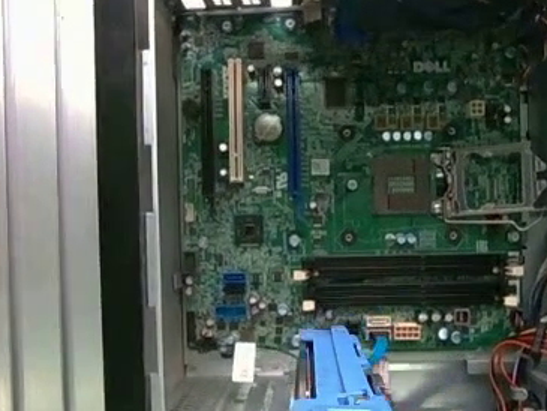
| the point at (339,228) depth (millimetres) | 420 |
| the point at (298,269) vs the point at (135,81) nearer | point at (135,81) |
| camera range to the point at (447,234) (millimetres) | 414 |
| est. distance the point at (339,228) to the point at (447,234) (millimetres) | 77 |
